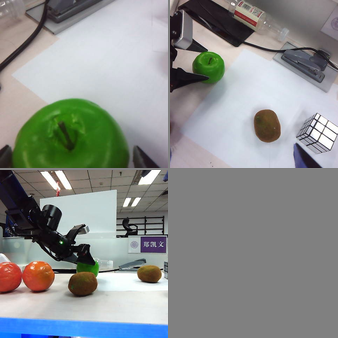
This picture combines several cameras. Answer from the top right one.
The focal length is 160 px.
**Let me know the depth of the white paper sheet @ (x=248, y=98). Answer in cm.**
42.3

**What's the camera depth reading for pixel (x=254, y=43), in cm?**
51.6

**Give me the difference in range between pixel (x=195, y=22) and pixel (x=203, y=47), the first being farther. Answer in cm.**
14.0

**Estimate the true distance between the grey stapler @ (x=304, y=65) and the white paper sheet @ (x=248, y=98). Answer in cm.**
19.5

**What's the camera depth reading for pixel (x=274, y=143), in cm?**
37.8

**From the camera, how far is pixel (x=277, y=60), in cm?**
49.0

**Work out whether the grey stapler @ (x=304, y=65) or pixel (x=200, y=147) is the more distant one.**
grey stapler @ (x=304, y=65)

